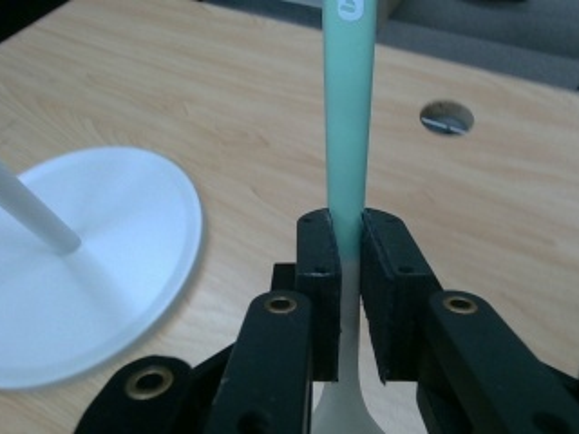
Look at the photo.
1. The point at [556, 42] — depth in millimeters? Number only.
1309
2. The mint-green utensil handle at [348, 116] — depth in millimeters? Number only.
84
3. The point at [453, 243] — depth in millimeters? Number only.
285
4. The point at [500, 44] — depth in millimeters? Number only.
1339
5. The point at [532, 85] — depth in millimeters? Number only.
372
6. The point at [192, 87] — depth in millimeters? Number only.
428
